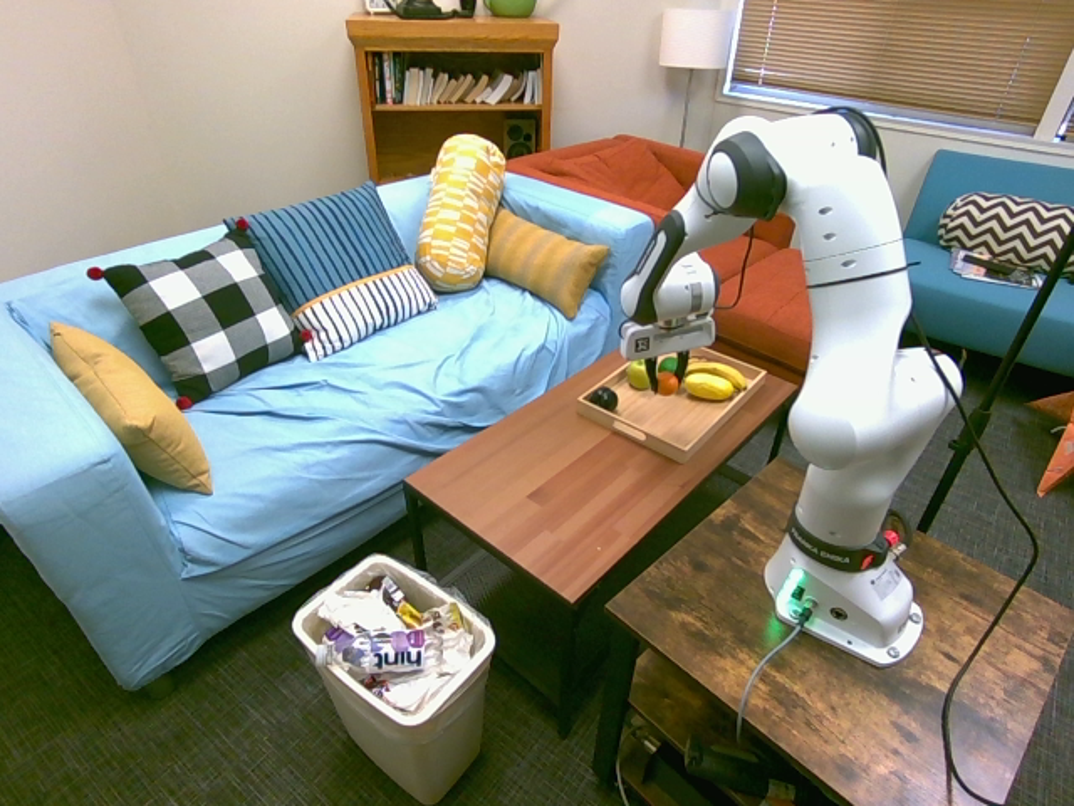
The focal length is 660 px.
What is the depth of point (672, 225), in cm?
104.2
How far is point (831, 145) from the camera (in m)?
0.80
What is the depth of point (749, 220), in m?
0.99
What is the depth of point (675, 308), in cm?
118.3
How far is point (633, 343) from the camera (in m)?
1.34
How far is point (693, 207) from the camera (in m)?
1.02
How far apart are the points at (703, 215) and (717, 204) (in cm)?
3.3
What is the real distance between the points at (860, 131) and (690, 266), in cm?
41.3
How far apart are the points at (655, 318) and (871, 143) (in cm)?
44.9
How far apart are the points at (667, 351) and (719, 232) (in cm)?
39.5
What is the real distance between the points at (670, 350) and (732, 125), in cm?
53.4
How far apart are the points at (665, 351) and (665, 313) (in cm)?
20.2
